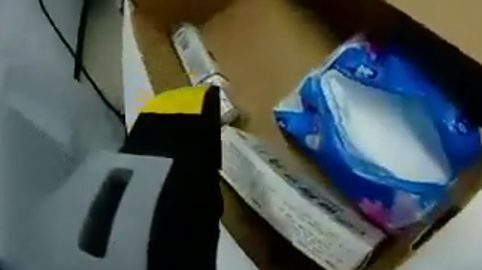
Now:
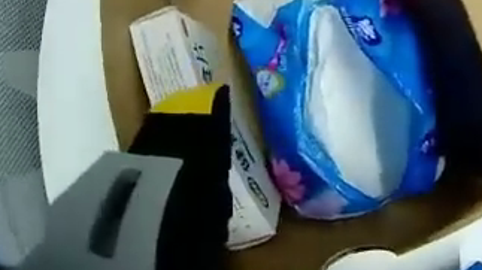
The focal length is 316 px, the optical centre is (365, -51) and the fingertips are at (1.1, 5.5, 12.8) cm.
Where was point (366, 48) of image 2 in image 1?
[369, 83]
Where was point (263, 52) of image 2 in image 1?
[304, 127]
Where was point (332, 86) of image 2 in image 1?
[361, 122]
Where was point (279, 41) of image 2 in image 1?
[313, 114]
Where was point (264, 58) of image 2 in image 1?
[307, 130]
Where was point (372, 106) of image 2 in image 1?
[402, 119]
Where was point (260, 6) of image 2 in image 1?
[289, 100]
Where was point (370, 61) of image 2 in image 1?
[378, 90]
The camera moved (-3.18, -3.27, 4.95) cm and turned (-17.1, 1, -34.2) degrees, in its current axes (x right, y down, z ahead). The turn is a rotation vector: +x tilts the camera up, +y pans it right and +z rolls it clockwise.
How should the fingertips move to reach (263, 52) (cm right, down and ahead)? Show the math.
Match in image 1: (304, 127)
Lens distortion: too large to triangulate
Depth by eye ~ 14.9 cm
Right of the camera ~ -5.2 cm
Down from the camera ~ 5.3 cm
Offset = (right, down, depth) - fingertips = (-5.2, 5.3, 14.9) - (1.1, 5.5, 12.8) = (-6.3, -0.2, 2.1) cm
Would the fingertips close on that exact spot? no
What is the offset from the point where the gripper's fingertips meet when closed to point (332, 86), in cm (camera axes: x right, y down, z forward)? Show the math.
Match in image 1: (361, 122)
Lens distortion: too large to triangulate
Depth by eye ~ 13.5 cm
Right of the camera ~ -1.5 cm
Down from the camera ~ 6.4 cm
Offset = (right, down, depth) - fingertips = (-1.5, 6.4, 13.5) - (1.1, 5.5, 12.8) = (-2.6, 0.9, 0.7) cm
Would the fingertips close on that exact spot? maybe
